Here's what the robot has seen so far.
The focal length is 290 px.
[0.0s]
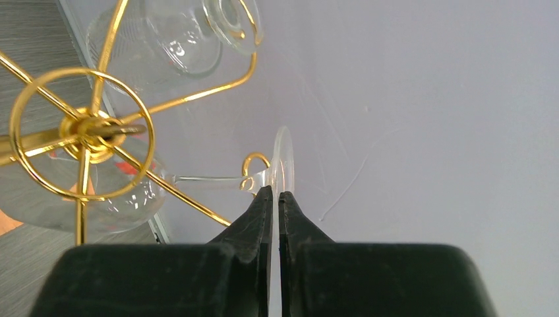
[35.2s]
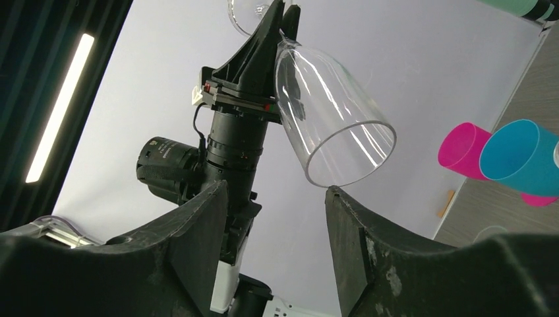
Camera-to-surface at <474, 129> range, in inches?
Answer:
17.8 in
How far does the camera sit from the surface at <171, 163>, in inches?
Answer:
11.7 in
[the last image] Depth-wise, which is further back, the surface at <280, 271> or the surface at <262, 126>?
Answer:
the surface at <280, 271>
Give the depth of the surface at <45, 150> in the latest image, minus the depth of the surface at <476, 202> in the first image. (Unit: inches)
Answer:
77.3 in
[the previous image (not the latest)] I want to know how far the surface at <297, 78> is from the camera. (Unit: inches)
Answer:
12.6 in
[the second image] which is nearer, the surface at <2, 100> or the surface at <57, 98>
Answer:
the surface at <2, 100>
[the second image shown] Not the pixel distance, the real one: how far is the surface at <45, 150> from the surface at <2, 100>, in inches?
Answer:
20.0 in
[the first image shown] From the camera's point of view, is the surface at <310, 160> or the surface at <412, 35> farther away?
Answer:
the surface at <310, 160>
